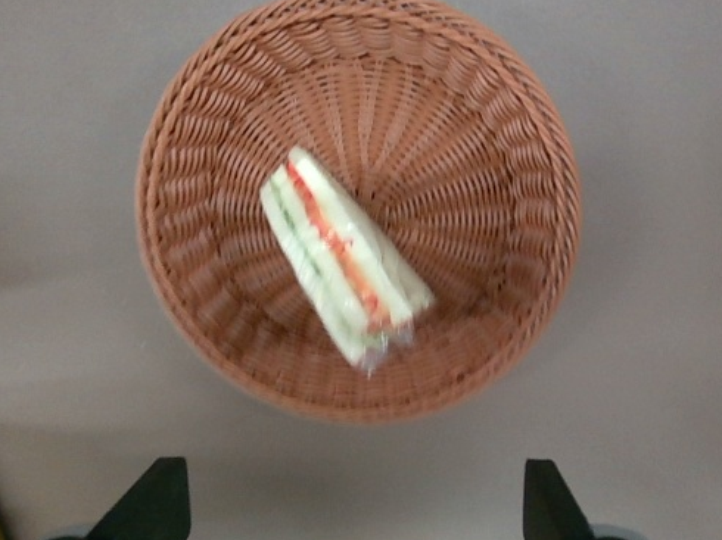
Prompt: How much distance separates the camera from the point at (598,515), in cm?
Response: About 50.0 cm from the camera.

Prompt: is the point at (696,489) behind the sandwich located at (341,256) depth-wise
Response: Yes

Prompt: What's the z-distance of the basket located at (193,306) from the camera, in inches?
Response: Depth: 16.1 in.

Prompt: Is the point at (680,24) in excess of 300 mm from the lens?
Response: Yes

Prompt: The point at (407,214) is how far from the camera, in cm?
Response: Looks like 41.2 cm.

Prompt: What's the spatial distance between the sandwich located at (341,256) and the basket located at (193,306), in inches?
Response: The distance is about 5.0 in.

